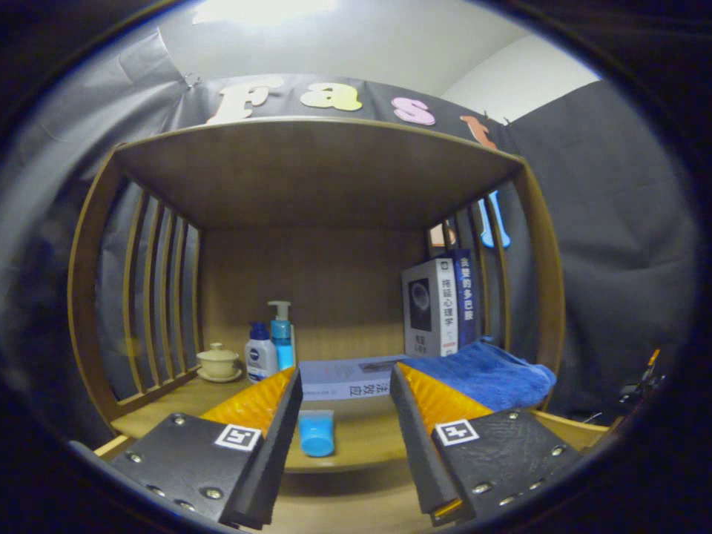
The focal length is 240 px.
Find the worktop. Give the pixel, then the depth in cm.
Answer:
(355, 444), 19.0 cm

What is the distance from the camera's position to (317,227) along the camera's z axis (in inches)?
21.53

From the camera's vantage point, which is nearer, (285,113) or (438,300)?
(438,300)

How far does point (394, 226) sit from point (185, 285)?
0.491m

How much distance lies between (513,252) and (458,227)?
0.507m

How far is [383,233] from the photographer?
0.584 metres

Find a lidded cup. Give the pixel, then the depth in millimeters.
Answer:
(217, 363), 350 millimeters

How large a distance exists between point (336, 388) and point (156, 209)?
43.2 cm

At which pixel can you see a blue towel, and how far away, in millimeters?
[485,374], 244 millimeters

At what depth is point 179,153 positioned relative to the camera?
0.212 meters

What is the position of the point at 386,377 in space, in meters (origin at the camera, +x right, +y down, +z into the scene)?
(0.049, 0.201, 0.346)

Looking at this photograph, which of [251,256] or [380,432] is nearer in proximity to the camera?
[380,432]

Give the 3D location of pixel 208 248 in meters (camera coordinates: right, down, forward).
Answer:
(-0.339, -0.054, 0.483)

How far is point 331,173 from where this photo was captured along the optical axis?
1.061 ft

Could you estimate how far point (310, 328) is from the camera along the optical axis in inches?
19.57

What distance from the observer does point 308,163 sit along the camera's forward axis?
29.3 centimetres

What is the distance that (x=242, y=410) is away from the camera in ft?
0.263

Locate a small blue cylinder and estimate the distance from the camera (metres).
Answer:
[316, 434], 0.172 metres

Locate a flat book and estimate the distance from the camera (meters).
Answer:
(348, 379), 0.348 meters

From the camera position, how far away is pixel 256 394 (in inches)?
3.88

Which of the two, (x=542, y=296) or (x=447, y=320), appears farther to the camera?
(x=447, y=320)

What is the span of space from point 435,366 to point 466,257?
22.1 cm
